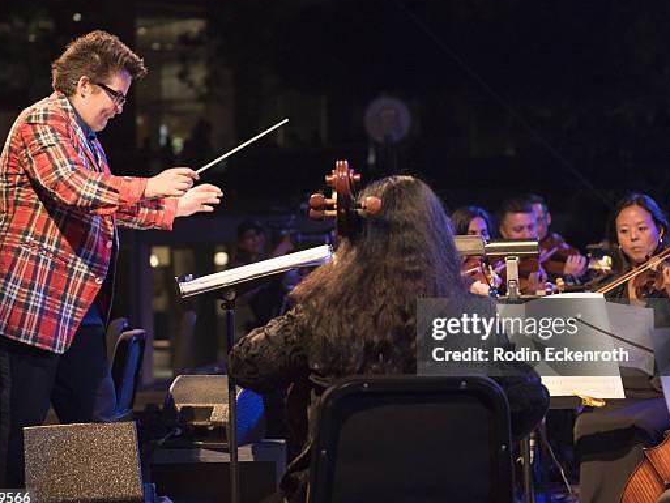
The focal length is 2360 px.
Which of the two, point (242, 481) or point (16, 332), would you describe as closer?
point (16, 332)

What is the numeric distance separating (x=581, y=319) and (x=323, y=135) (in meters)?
16.3

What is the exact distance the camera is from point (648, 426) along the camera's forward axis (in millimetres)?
7719

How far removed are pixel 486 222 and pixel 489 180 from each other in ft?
31.0

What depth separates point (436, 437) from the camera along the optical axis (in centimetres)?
461

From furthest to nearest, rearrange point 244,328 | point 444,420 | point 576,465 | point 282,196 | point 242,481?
point 282,196
point 244,328
point 576,465
point 242,481
point 444,420

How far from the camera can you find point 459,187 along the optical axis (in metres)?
21.1

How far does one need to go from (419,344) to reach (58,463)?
1.32m

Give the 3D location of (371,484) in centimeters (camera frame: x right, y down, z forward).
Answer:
(7, 46, 464)

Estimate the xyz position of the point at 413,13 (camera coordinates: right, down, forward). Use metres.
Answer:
(0.67, -2.03, 20.17)

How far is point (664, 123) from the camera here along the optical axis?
759 inches

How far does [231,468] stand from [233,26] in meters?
15.4

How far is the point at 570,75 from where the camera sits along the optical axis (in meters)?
19.3

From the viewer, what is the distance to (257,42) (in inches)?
838

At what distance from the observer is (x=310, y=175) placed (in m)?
21.4

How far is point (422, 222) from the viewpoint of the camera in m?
5.12

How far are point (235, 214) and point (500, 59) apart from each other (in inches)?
114

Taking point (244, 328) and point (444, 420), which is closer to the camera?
point (444, 420)

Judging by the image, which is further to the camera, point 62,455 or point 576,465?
point 576,465

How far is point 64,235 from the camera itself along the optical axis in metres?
6.39

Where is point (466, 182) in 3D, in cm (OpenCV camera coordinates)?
(119, -62, 2131)

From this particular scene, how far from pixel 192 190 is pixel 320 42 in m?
14.9

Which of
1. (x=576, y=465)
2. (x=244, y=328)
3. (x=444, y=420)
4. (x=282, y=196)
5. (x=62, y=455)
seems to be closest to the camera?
(x=444, y=420)
